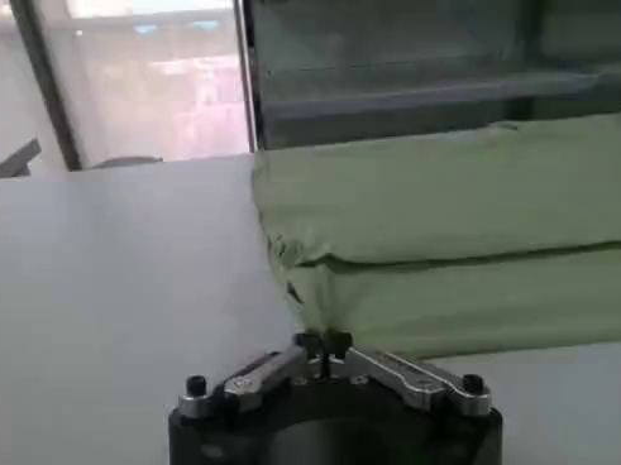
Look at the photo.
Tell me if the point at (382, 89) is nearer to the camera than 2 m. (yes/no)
Yes
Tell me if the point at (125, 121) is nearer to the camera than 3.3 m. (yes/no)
Yes
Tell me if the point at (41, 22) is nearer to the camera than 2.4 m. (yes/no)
Yes
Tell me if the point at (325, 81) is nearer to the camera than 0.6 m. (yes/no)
No
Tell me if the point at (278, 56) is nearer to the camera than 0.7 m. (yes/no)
No
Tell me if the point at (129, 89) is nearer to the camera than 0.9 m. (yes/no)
No
